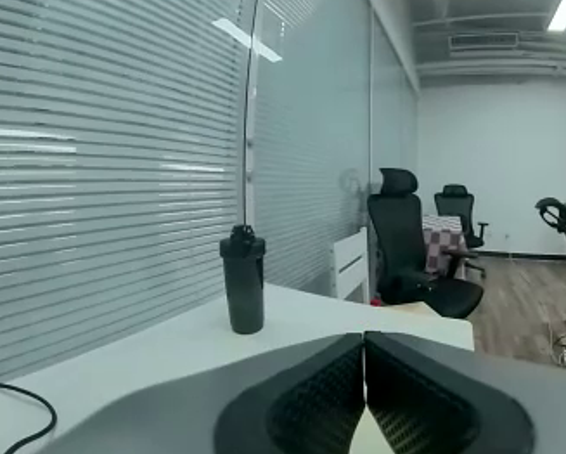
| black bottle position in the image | (243, 281) |
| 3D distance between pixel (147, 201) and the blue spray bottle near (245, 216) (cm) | no blue spray bottle in this image |
